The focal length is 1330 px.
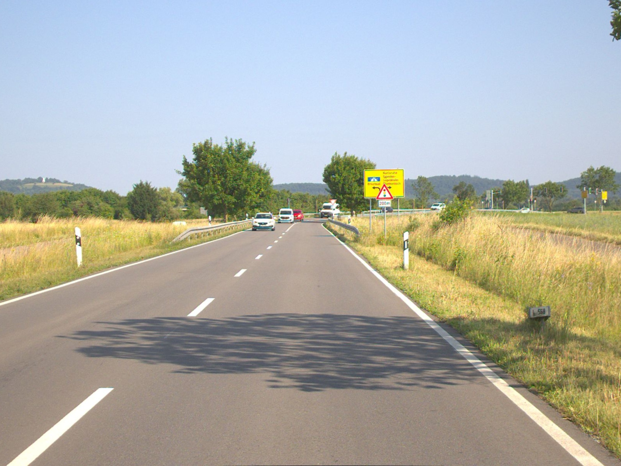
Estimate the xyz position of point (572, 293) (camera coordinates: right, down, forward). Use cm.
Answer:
(441, 102, 2238)

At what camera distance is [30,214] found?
63514 millimetres

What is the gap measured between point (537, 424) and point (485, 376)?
2.81 metres

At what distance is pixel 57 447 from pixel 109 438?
1.71ft

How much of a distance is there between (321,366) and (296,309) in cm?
733

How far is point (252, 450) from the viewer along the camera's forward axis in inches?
338

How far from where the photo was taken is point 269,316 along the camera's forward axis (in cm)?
1949

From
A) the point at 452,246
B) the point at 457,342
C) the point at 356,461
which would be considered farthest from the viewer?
the point at 452,246

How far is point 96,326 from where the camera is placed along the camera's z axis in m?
17.8

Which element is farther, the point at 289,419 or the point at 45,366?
the point at 45,366

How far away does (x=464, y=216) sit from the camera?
52.2 m

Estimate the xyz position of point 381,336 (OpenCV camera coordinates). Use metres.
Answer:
(0.89, 1.28, 16.58)

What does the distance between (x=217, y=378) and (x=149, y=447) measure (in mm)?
3637

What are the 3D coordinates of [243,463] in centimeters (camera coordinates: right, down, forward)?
(-41, 140, 813)

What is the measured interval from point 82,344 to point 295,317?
4.65 metres

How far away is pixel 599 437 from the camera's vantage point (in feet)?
29.8

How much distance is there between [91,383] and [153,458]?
385cm

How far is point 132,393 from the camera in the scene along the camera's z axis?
1113 centimetres

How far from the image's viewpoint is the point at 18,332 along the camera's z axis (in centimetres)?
1681

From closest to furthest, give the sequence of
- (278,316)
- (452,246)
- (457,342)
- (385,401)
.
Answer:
(385,401) → (457,342) → (278,316) → (452,246)

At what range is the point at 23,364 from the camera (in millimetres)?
13282

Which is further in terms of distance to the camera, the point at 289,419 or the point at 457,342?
the point at 457,342
